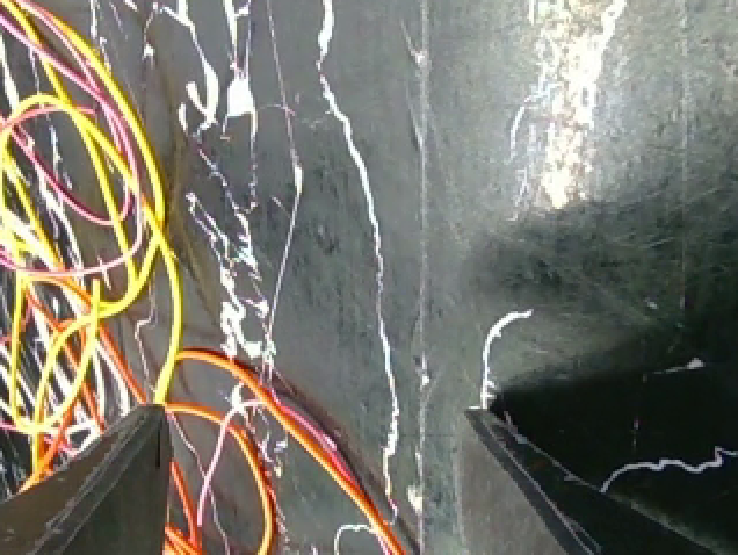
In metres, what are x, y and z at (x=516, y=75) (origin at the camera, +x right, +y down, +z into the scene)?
(0.019, -0.026, 0.118)

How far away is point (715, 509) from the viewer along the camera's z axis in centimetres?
11.8

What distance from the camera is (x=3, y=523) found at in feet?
0.30

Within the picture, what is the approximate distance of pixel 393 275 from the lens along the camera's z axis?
15.4 cm

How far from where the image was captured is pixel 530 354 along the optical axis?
135mm

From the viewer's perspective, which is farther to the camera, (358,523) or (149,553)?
(358,523)

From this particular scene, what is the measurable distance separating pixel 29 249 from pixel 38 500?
0.20 m

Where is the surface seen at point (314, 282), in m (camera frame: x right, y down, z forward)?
(-0.011, 0.001, 0.174)

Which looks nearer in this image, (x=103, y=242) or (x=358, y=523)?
(x=358, y=523)

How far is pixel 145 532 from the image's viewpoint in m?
0.12

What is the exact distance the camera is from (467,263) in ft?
0.45

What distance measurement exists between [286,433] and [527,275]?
0.309ft

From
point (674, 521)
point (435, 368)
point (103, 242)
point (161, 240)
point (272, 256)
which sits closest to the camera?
point (674, 521)

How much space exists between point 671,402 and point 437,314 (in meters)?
0.04

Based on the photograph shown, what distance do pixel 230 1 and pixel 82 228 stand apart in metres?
0.12

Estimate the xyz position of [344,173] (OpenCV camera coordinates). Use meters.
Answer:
(-0.004, -0.017, 0.154)

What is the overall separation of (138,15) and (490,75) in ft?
0.32

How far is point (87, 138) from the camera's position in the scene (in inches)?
8.75

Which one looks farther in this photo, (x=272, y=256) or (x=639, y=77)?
(x=272, y=256)

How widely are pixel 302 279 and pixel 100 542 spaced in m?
0.08

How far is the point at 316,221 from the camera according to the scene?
6.53 inches

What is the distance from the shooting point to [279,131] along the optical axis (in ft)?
0.54

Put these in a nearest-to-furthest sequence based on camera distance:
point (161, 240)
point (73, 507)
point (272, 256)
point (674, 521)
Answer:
point (73, 507) < point (674, 521) < point (272, 256) < point (161, 240)
